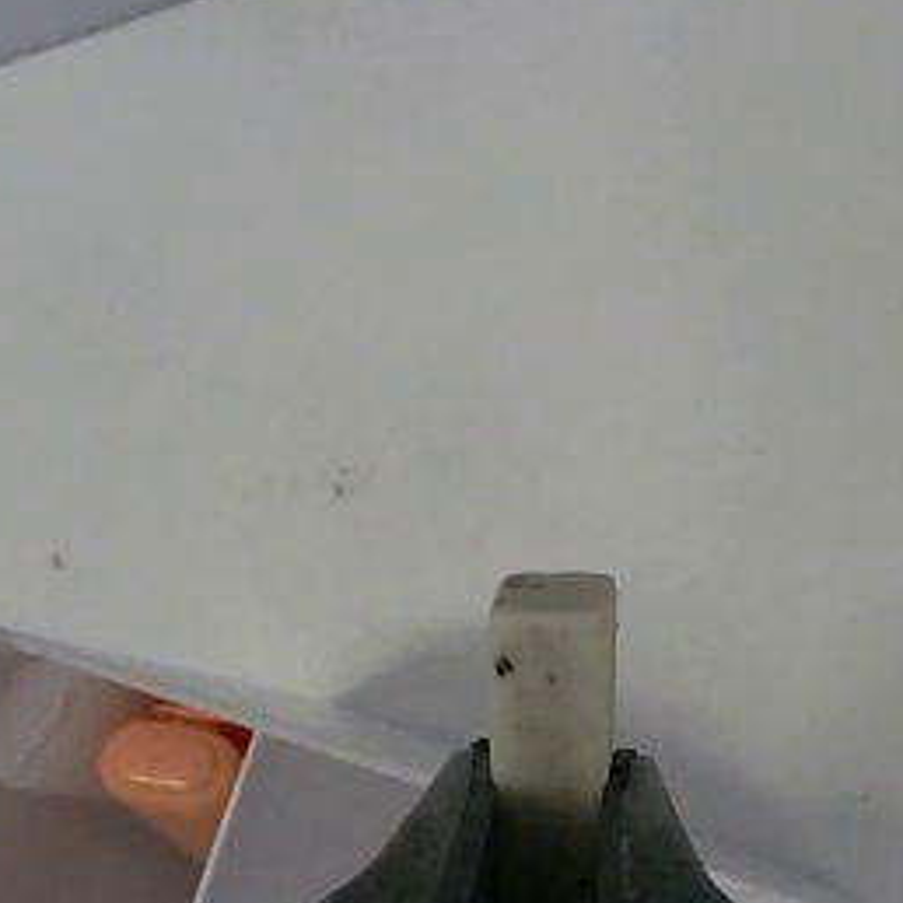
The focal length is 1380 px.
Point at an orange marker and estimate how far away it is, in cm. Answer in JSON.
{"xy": [169, 764], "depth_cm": 22.0}
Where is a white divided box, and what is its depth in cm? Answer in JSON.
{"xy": [5, 894], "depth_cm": 23.6}
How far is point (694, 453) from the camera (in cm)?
32.8
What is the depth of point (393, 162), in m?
0.355
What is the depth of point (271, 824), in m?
0.221
